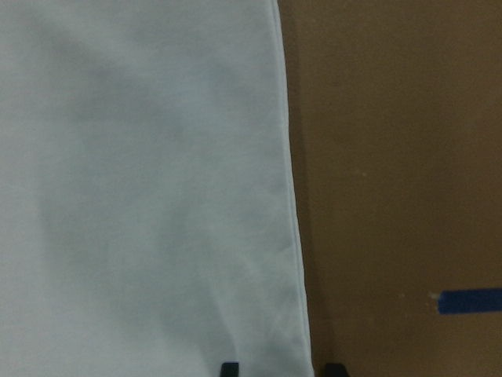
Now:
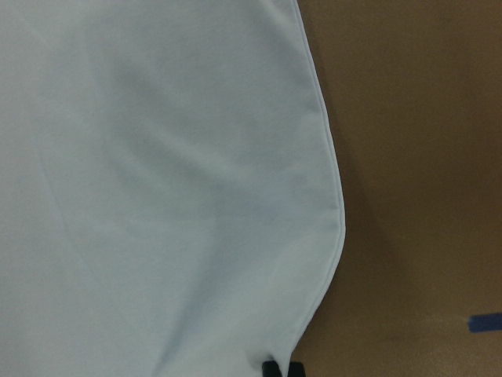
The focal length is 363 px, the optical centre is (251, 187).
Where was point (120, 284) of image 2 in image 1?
out of view
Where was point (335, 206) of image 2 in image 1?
[274, 124]
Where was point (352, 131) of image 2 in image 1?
[310, 16]
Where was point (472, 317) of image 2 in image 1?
[443, 293]
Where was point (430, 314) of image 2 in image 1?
[388, 287]
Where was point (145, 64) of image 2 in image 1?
out of view
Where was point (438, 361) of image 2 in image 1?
[393, 353]
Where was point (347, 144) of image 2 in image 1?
[300, 35]
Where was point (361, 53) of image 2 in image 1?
out of view
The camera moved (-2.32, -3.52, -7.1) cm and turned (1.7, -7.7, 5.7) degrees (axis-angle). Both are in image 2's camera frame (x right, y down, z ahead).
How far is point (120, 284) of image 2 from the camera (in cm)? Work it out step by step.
Same point in image 1: out of view, so can't triangulate
Depth ≈ 24.5 cm
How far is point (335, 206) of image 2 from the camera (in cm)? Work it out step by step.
Same point in image 1: (274, 124)
Lens distortion: small
Corrected for the turn = (274, 124) rotated by (-1.7, 7.7, -5.7) degrees = (317, 130)
Parallax in y = 130 − 206 = -76 px
Pixels from centre = 130 − 187 = -57 px
Depth = (focal length × move down − pixels from centre × move ahead) / parallax = (363 × (-3.52) − (-57) × (-7.1)) / (-76) = (-1277.76 − 404.7) / (-76) = -1682.46 / (-76) = 22.1 cm
